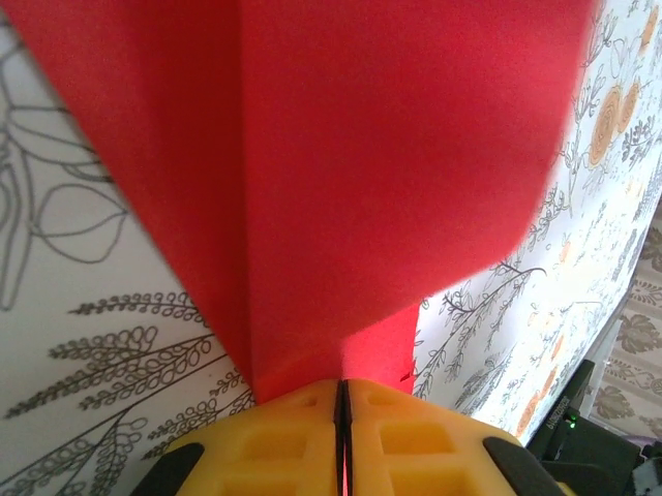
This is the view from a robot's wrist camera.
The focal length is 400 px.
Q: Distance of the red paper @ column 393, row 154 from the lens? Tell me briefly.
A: 3.3in, roughly.
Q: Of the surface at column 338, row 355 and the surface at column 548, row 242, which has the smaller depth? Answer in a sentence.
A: The surface at column 338, row 355 is nearer.
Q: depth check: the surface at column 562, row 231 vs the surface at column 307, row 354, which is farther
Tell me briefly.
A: The surface at column 562, row 231, by depth.
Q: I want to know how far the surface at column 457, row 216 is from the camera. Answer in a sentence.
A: It's roughly 4.4in from the lens.
